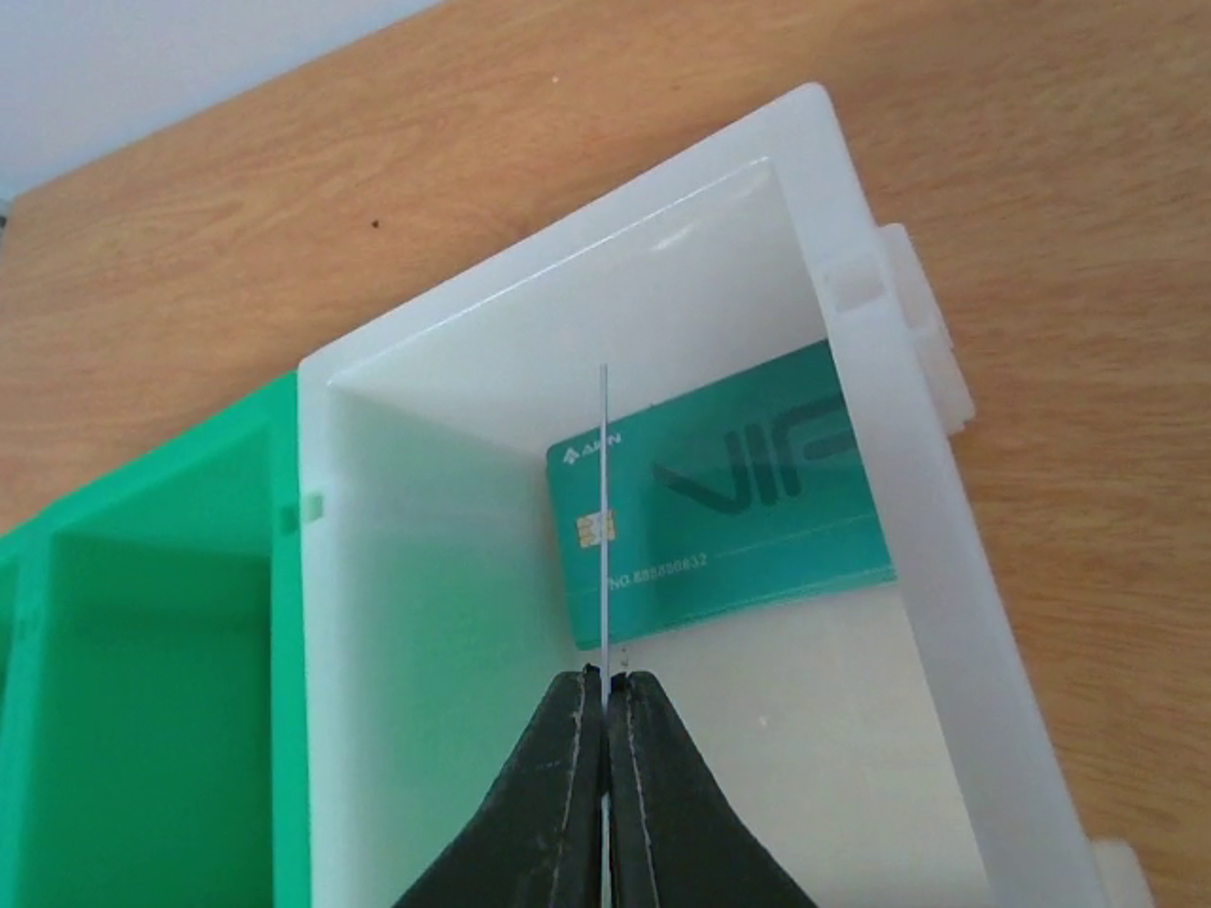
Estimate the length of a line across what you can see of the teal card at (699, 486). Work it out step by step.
Physical size ≈ 5.3 cm
Opposite edges: (675, 400), (735, 609)
Size in the image = √((735 − 675)² + (609 − 400)²) = 217 px
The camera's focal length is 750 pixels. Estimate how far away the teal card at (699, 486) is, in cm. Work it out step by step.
Distance from the camera = focal length × physical size / size in the image = 750 × 5.3 / 217 = 18.3 cm
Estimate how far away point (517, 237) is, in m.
0.248
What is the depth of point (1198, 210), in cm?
14.7
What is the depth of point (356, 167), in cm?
30.8
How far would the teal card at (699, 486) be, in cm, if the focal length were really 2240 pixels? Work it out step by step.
Distance from the camera = focal length × physical size / size in the image = 2240 × 5.3 / 217 = 54.7 cm
